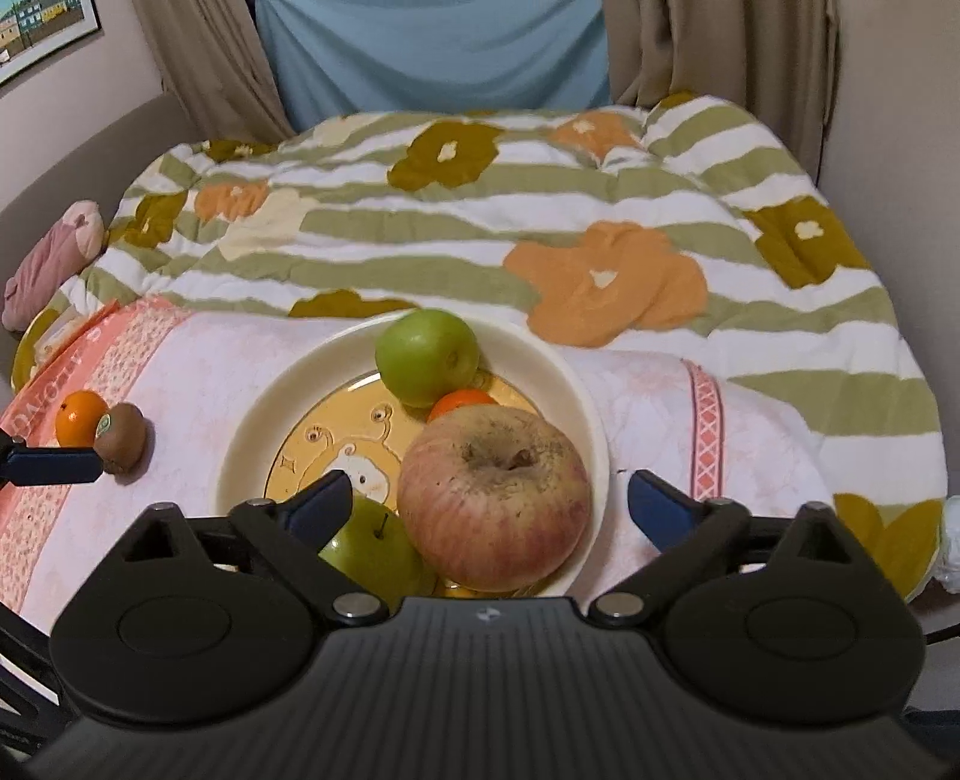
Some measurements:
The red apple at pixel (495, 488): how wide, in millimetres? Number only.
62
I need to know which is nearer the camera, the red apple at pixel (495, 488) or the flowered quilt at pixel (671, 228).
red apple
How wide should I open the fingers to get around the green apple at pixel (428, 356), in millimetres? Number only.
54
Please tell me the depth of the green apple at pixel (428, 356) as seen from the camera. (in millimetres) Number only.
219
What distance is there between the flowered quilt at pixel (671, 228) and the red apple at pixel (495, 488), in millimetres? Number only.
595
